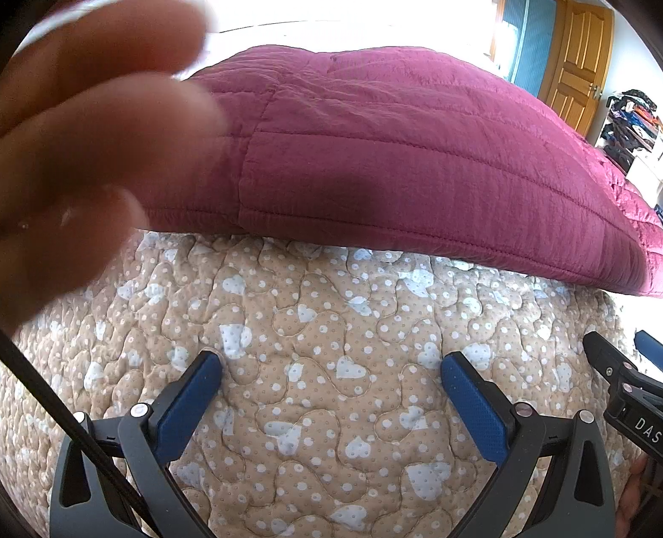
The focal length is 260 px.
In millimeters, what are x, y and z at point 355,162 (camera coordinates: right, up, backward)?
(9, 41, -94)

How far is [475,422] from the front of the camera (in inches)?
2.66

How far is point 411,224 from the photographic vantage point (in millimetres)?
101

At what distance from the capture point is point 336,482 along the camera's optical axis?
72 mm

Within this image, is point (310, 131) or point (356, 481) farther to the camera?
point (310, 131)

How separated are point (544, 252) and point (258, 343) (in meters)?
0.142

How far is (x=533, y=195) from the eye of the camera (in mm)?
88

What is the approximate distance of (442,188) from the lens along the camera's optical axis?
9.3 cm

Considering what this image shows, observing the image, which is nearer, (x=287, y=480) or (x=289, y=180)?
(x=287, y=480)

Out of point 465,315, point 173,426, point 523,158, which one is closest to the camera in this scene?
point 173,426

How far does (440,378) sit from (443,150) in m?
0.096

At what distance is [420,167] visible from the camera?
9.2cm

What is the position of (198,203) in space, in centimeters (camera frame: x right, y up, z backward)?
(-6.2, 3.1, -10.8)

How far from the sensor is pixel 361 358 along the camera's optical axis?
106mm

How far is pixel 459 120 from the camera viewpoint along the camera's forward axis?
98mm

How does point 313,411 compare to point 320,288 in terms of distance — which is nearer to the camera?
point 313,411

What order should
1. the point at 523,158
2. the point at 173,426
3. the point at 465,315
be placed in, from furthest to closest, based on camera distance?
the point at 465,315 → the point at 523,158 → the point at 173,426

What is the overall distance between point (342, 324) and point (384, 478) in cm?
7.0

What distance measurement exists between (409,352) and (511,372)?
0.055 meters

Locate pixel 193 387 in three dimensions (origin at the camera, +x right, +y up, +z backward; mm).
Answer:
(-50, -42, -77)

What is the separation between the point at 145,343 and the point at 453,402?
0.145 meters

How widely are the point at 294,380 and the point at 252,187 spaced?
82 millimetres

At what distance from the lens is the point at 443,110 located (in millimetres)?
101
